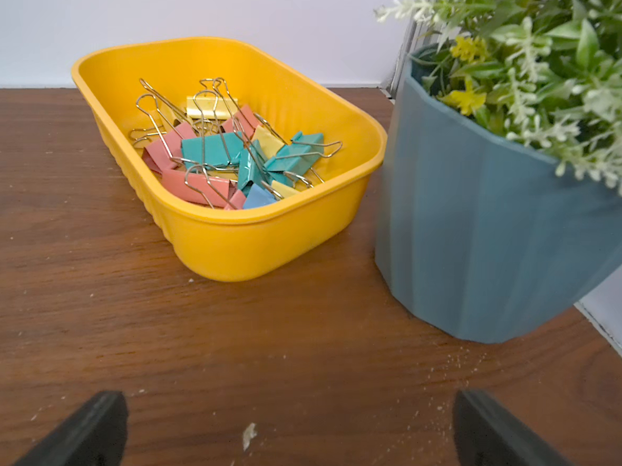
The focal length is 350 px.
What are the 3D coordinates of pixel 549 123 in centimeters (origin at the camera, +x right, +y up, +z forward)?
(8.2, 3.6, 13.1)

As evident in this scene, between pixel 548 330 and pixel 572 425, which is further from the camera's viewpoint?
pixel 548 330

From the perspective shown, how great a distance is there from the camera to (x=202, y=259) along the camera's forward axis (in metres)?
0.206

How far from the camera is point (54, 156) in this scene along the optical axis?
0.288 m

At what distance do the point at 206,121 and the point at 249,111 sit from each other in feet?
0.147

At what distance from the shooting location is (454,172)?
0.525 feet

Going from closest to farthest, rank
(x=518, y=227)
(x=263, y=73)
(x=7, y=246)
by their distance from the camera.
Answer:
(x=518, y=227) < (x=7, y=246) < (x=263, y=73)

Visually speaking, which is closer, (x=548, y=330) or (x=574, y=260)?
(x=574, y=260)

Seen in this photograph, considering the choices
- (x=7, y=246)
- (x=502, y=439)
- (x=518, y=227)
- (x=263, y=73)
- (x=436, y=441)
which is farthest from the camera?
(x=263, y=73)

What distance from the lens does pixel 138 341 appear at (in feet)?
0.618

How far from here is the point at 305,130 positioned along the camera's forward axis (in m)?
0.309

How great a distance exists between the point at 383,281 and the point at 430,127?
0.371ft

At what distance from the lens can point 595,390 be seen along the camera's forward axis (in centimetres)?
21.9

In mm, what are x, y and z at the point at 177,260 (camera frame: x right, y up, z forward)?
(-90, -17, 231)

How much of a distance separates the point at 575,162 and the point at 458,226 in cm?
5.5

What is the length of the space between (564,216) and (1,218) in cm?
32.8

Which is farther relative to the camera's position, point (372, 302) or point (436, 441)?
point (372, 302)

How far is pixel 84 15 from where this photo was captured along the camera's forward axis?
33.9 cm

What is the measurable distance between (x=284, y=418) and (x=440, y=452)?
0.239 feet

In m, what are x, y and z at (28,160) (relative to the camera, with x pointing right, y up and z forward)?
(-0.246, 0.059, 0.280)

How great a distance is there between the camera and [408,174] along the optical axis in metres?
0.184

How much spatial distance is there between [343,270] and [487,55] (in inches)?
5.76

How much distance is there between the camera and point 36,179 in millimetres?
264
